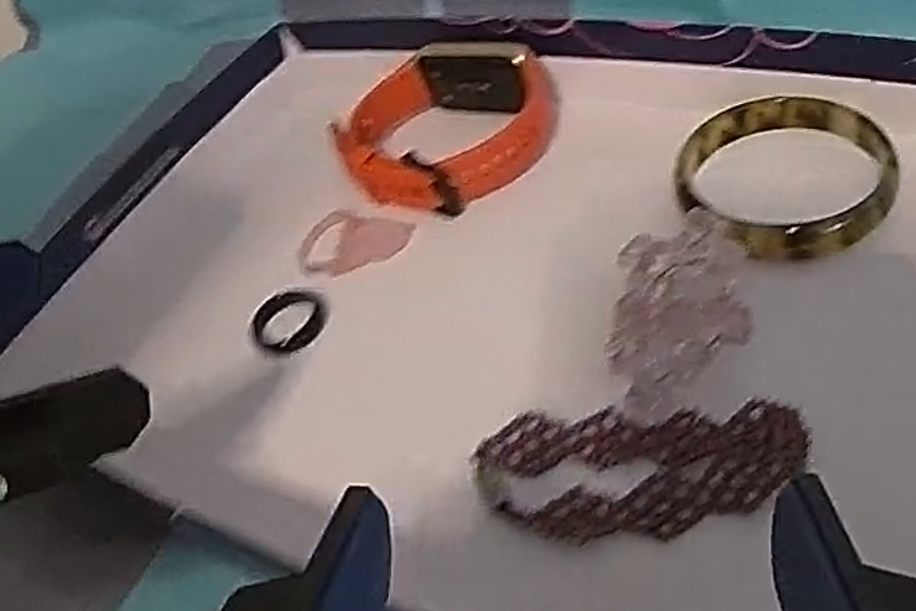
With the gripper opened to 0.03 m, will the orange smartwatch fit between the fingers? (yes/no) no
